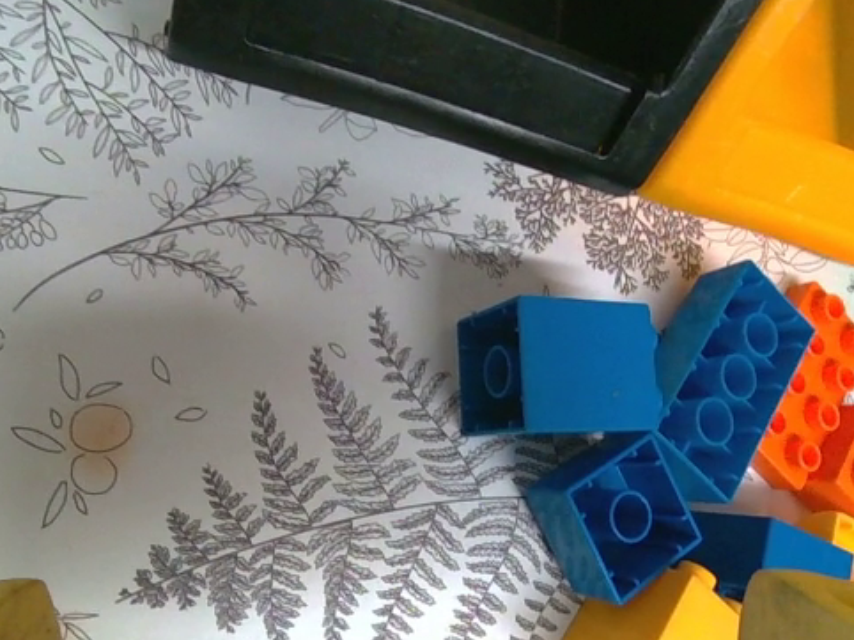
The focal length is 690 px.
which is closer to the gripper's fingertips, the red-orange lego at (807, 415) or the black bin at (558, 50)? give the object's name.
the black bin
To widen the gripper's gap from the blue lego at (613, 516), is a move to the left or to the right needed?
left
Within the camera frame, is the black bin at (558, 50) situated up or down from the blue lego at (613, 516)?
up
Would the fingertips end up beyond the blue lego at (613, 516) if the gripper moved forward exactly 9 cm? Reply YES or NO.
YES
